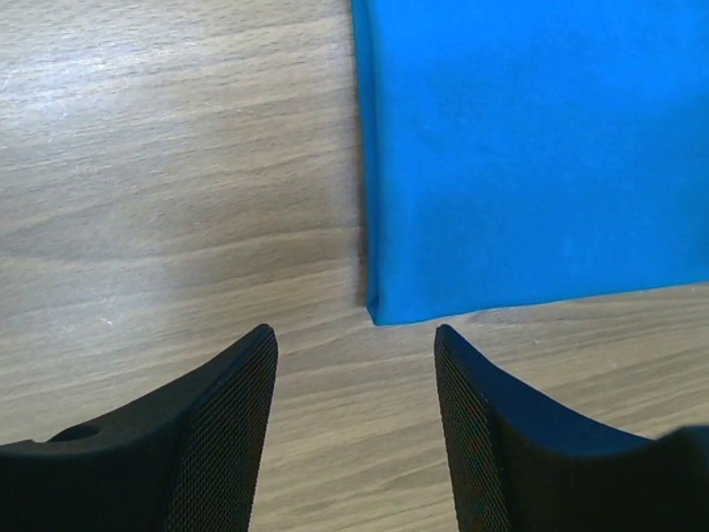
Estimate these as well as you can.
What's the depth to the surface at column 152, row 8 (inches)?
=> It's about 6.5 inches away.
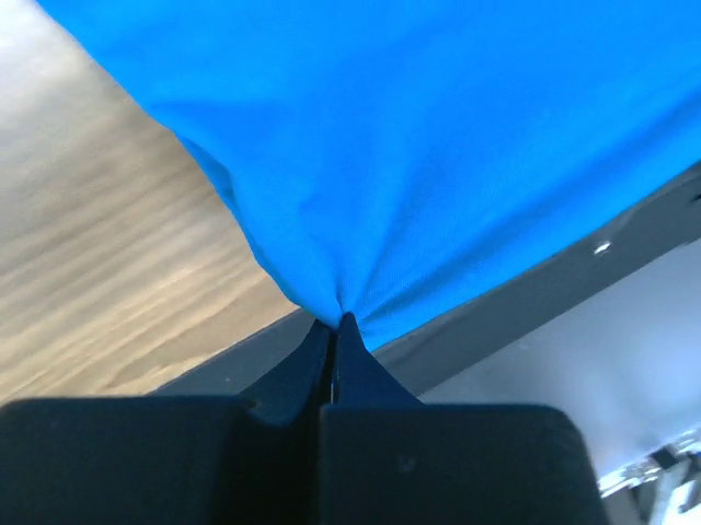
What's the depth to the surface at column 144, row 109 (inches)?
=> It's about 5.9 inches away.
